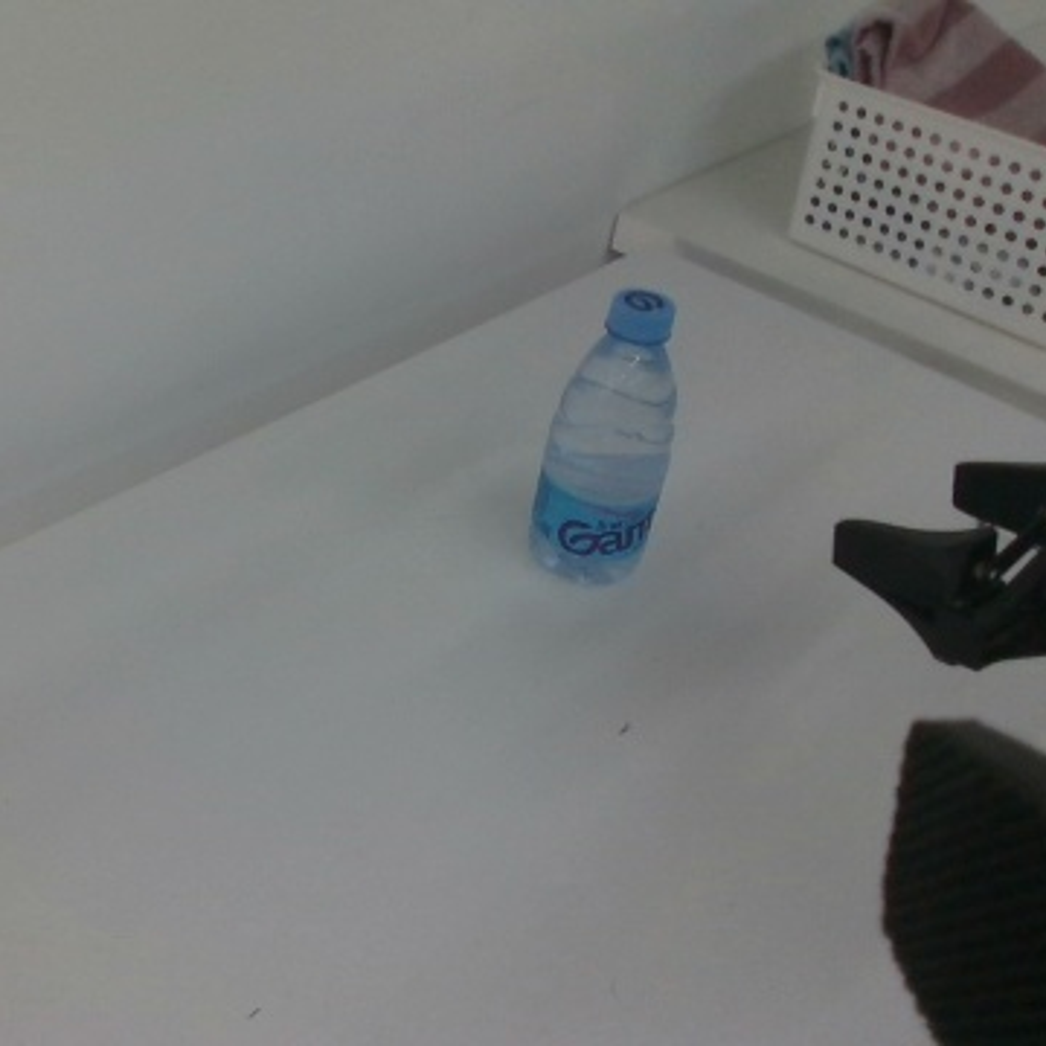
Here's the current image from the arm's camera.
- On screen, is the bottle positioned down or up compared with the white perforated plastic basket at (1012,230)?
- down
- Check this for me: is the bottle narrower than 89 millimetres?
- yes
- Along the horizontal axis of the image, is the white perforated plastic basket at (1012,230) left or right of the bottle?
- right
